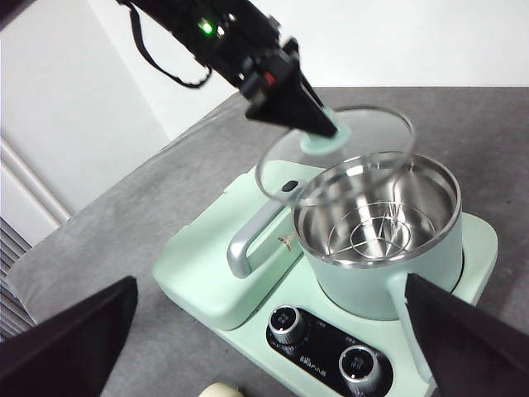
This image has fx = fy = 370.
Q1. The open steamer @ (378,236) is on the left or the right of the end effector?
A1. right

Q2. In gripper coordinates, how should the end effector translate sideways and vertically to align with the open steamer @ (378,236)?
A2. right by 10.6cm and down by 9.7cm

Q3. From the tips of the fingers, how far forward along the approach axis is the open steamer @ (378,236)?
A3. 22.5cm

